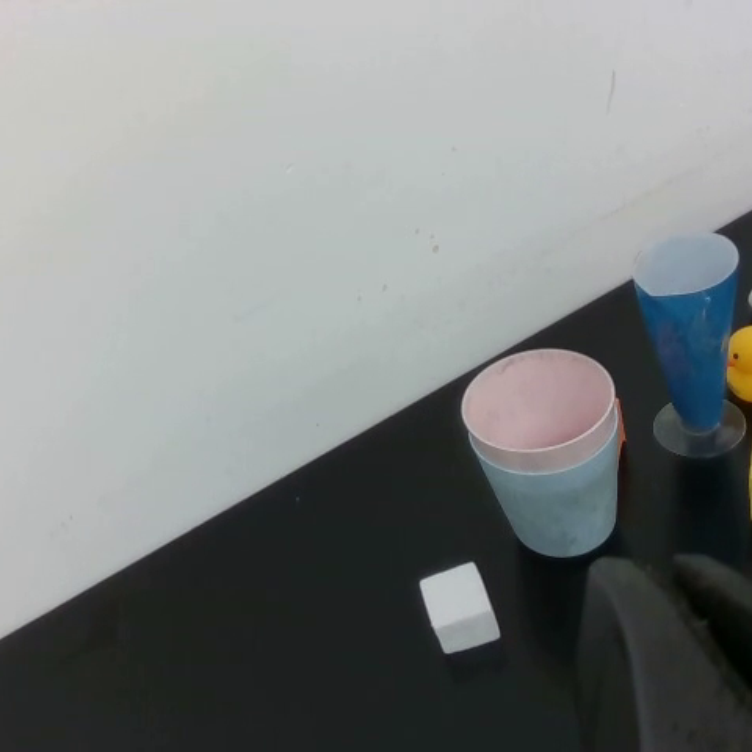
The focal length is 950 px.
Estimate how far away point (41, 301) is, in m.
0.565
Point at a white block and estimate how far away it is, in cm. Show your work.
Pixel: (456, 602)
Opposite edges: (446, 570), (471, 646)
Span in pixels = √((471 − 446)² + (646 − 570)²) = 80 px
Physical span ≈ 4.4 cm
Depth = focal length × physical span ÷ span in pixels = 950 × 4.4 ÷ 80 = 52.2 cm
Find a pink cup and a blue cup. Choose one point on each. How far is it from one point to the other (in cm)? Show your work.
Pink cup: pixel (539, 414), depth ≈ 55.6 cm
Blue cup: pixel (561, 513), depth ≈ 53.0 cm
Offset across the image ≈ 5.4 cm
Depth offset = 55.6 − 53.0 = 2.6 cm
Straight-line distance = √(offset across the image² + depth offset²) = √(5.4² + 2.6²) = 6.0 cm
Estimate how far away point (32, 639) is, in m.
0.666
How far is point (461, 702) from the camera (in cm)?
51.8
